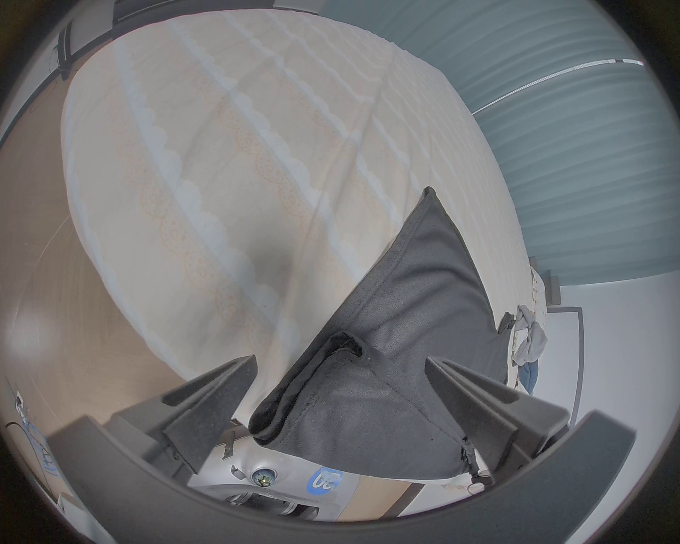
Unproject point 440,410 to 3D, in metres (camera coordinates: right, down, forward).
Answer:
(0.138, 0.186, 0.191)

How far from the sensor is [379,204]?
17.4 cm

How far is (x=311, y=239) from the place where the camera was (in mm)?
132

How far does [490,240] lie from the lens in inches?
14.66

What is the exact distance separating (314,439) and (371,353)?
0.281 feet

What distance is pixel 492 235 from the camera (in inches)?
15.21

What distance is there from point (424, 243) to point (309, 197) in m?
0.138

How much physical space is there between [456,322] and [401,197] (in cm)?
18.5

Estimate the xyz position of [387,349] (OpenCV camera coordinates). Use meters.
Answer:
(0.044, 0.070, 0.155)

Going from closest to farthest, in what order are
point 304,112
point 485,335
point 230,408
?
point 230,408
point 304,112
point 485,335

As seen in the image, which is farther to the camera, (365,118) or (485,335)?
(485,335)

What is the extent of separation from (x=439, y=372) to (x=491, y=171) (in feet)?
2.876

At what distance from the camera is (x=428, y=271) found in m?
0.196

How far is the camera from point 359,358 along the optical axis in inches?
5.42

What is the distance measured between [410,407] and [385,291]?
129 mm

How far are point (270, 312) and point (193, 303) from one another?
4.8cm

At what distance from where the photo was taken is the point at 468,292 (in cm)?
25.2

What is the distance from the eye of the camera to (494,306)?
349mm

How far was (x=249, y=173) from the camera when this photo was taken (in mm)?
111

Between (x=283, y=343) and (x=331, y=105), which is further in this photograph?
(x=331, y=105)

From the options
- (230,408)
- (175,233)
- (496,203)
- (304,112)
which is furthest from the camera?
(496,203)

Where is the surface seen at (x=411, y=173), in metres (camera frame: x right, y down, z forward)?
(0.094, -0.128, 0.211)
